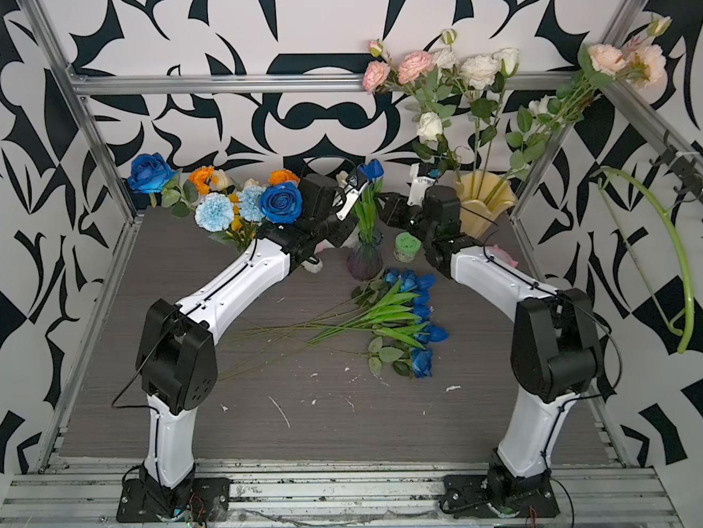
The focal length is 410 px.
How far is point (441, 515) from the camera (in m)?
0.73
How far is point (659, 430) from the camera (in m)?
0.78
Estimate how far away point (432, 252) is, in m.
0.73
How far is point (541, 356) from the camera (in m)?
0.51
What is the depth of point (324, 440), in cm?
82.8
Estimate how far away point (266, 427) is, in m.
0.85
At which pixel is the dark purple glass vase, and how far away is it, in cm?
(365, 261), 103.3 cm
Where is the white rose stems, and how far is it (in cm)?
(471, 84), 89.5 cm
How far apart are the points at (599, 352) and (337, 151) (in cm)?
78.1
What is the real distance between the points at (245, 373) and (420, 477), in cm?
41.3
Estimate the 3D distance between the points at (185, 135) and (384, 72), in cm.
53.3
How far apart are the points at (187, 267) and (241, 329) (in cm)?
26.0
